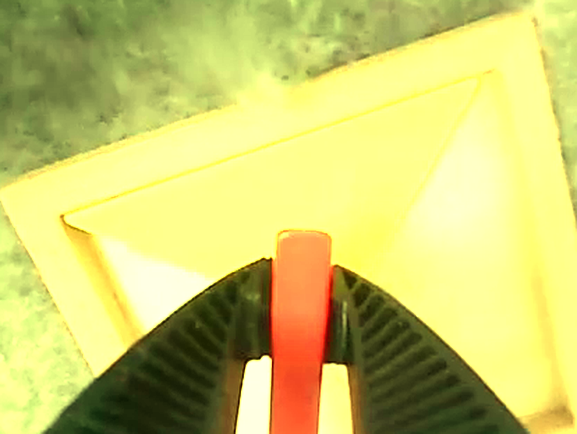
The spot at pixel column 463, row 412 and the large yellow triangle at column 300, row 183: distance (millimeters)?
roughly 72 millimetres
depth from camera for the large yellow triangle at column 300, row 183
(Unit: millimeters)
roughly 149 millimetres
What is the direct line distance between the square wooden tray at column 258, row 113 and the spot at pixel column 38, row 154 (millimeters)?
roughly 52 millimetres
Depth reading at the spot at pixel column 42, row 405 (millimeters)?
roughly 176 millimetres
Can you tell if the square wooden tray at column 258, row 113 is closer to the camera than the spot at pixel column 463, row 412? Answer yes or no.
no
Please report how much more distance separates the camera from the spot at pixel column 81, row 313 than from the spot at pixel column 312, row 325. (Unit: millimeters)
roughly 36 millimetres
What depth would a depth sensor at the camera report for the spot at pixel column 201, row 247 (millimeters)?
roughly 153 millimetres
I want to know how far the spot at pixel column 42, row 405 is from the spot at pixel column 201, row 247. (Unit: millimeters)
roughly 65 millimetres
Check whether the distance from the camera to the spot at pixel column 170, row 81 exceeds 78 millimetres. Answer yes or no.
yes
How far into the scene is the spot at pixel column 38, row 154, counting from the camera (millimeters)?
roughly 148 millimetres
